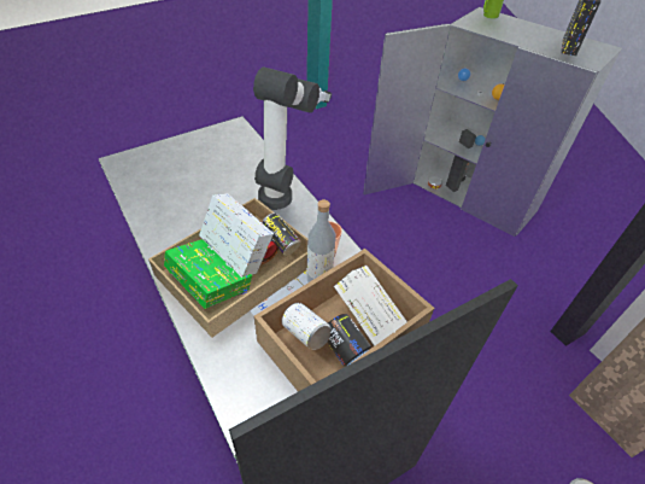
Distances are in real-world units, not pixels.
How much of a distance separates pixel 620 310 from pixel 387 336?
5.697ft

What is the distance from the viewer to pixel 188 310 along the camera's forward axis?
4.212ft

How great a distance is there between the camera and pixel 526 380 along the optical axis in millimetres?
2042

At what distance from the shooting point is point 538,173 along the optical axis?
2351 mm

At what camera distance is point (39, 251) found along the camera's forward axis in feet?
7.958

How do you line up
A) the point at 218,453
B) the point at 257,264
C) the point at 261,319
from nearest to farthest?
the point at 261,319 → the point at 257,264 → the point at 218,453

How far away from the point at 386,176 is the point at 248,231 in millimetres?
1686

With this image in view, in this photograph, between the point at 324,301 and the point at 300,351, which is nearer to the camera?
the point at 300,351

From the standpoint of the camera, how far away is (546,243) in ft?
8.611

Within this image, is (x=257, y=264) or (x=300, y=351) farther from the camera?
(x=257, y=264)

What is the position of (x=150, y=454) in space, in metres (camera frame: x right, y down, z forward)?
(-0.666, 0.820, 1.743)

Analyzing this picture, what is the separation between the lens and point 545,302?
2.341 meters

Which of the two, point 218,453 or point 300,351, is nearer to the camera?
point 300,351

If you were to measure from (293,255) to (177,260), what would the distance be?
1.175 feet

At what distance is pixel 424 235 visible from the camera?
8.614 ft

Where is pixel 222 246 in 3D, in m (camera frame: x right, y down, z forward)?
(-0.291, 0.014, 1.337)

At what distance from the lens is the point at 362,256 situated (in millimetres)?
1324

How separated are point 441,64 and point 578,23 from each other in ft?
1.984

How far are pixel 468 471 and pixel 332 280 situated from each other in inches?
40.88

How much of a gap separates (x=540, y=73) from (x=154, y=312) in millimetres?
2057

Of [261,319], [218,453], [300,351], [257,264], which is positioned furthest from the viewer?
[218,453]

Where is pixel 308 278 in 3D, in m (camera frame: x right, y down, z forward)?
(-0.044, 0.108, 1.376)

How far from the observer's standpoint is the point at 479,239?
8.606 ft
